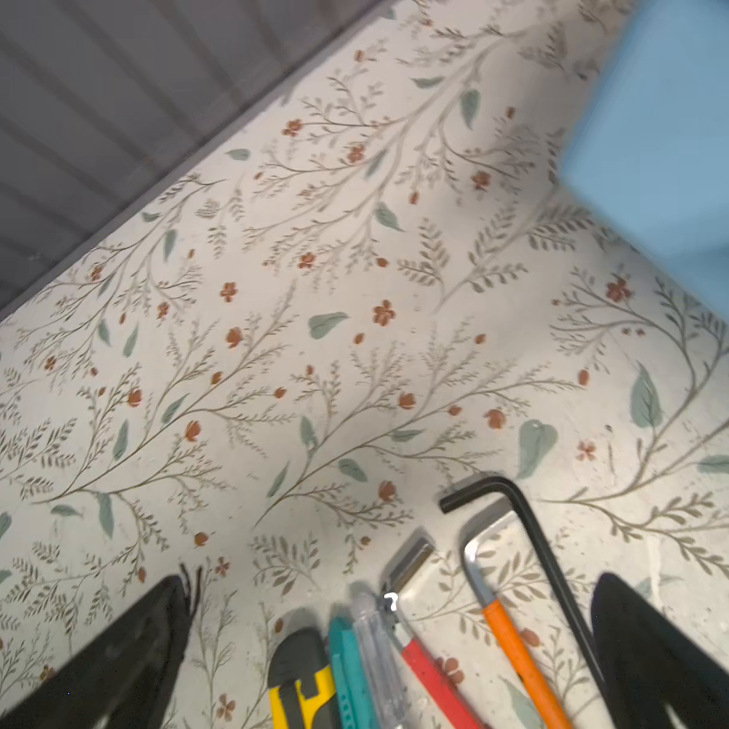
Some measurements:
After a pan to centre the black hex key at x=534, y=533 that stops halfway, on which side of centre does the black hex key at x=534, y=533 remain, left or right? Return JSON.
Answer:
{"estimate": "right"}
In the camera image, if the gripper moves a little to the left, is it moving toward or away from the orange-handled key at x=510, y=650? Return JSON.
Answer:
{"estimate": "away from"}
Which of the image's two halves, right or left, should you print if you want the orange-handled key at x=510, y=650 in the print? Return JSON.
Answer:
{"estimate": "right"}
